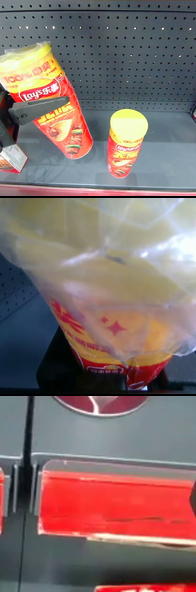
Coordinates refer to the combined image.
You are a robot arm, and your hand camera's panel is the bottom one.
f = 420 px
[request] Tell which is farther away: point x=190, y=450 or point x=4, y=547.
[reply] point x=4, y=547
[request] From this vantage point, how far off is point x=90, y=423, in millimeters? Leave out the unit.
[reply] 250
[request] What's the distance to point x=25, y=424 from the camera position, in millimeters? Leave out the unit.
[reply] 244
